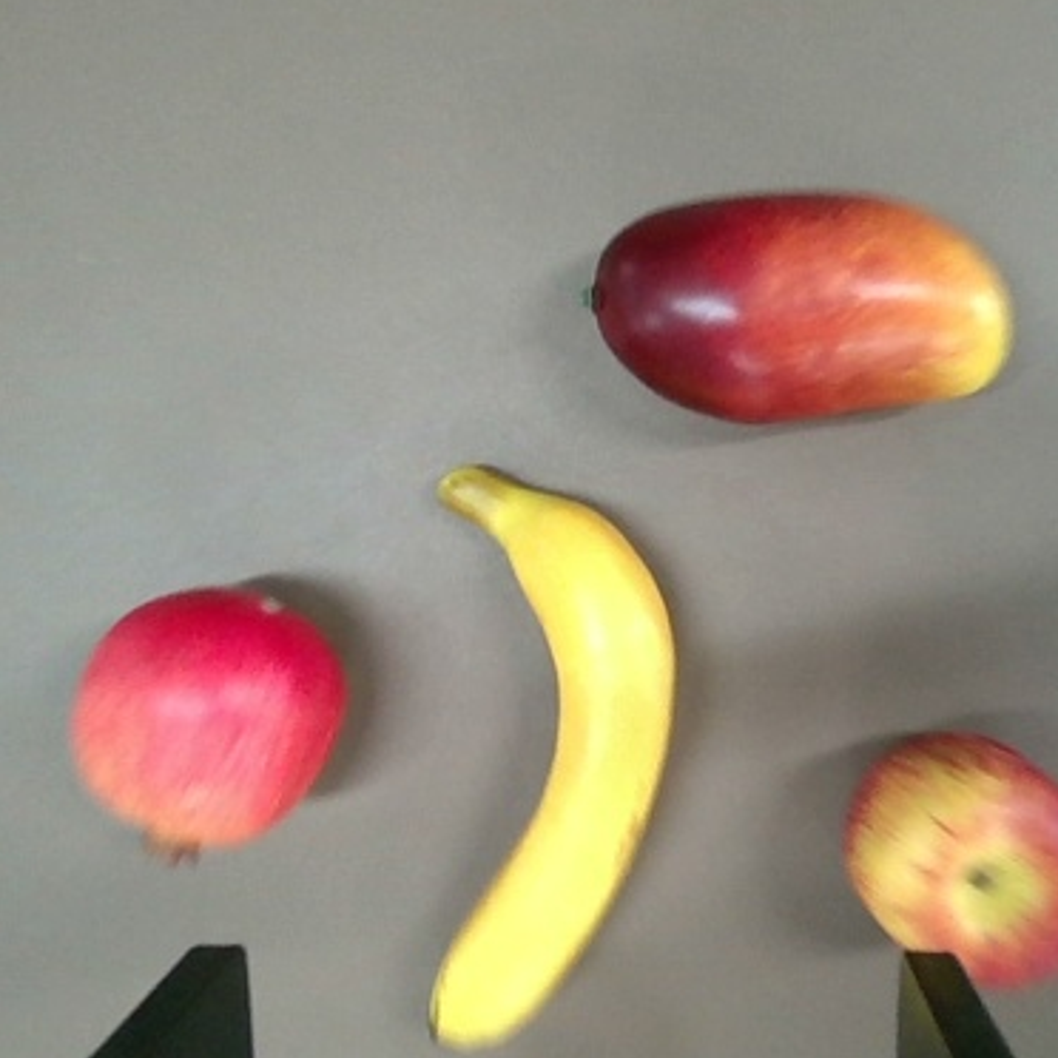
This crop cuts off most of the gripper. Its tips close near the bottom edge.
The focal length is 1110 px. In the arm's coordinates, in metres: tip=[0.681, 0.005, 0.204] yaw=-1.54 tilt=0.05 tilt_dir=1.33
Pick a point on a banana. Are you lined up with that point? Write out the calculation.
Banana: pixel (587, 581)
Going straight down, the gripper lands at: (640, 752)
Error right in the picture ≈ -0.015 m
Error up in the picture ≈ 0.052 m
Picture right, in the arm's axes = (cos(yaw), sin(yaw)) = (cos(-1.54), sin(-1.54)) = (0.031, -1.000)
Picture up, in the arm's axes = (-sin(yaw), cos(yaw)) = (1.000, 0.031)
Move = error right * picture right + error up * picture up = -0.015 * (0.031, -1.000) + 0.052 * (1.000, 0.031) = (0.052, 0.017) m
Target = tip + move = (0.681, 0.005) + (0.052, 0.017) = (0.733, 0.022) m
Distance to move = sqrt(0.052^2 + 0.017^2) = 0.055 m
Lined up (within 0.02 m)? 0.055 >= 0.02, so no
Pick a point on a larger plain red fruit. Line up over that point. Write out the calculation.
Larger plain red fruit: pixel (209, 715)
Going straight down, the gripper lands at: (640, 752)
Error right in the picture ≈ -0.119 m
Error up in the picture ≈ 0.019 m
Picture right, in the arm's axes = (cos(yaw), sin(yaw)) = (cos(-1.54), sin(-1.54)) = (0.031, -1.000)
Picture up, in the arm's axes = (-sin(yaw), cos(yaw)) = (1.000, 0.031)
Move = error right * picture right + error up * picture up = -0.119 * (0.031, -1.000) + 0.019 * (1.000, 0.031) = (0.015, 0.120) m
Target = tip + move = (0.681, 0.005) + (0.015, 0.120) = (0.696, 0.125) m
Distance to move = sqrt(0.015^2 + 0.120^2) = 0.121 m
Lined up before the move (within 0.02 m)? 0.121 >= 0.02, so no
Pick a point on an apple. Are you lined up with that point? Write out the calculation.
Apple: pixel (971, 857)
Going straight down, the gripper lands at: (640, 752)
Error right in the picture ≈ 0.095 m
Error up in the picture ≈ -0.027 m
Picture right, in the arm's axes = (cos(yaw), sin(yaw)) = (cos(-1.54), sin(-1.54)) = (0.031, -1.000)
Picture up, in the arm's axes = (-sin(yaw), cos(yaw)) = (1.000, 0.031)
Move = error right * picture right + error up * picture up = 0.095 * (0.031, -1.000) + (-0.027) * (1.000, 0.031) = (-0.024, -0.096) m
Target = tip + move = (0.681, 0.005) + (-0.024, -0.096) = (0.657, -0.091) m
Distance to move = sqrt((-0.024)^2 + (-0.096)^2) = 0.099 m
Lined up (within 0.02 m)? 0.099 >= 0.02, so no
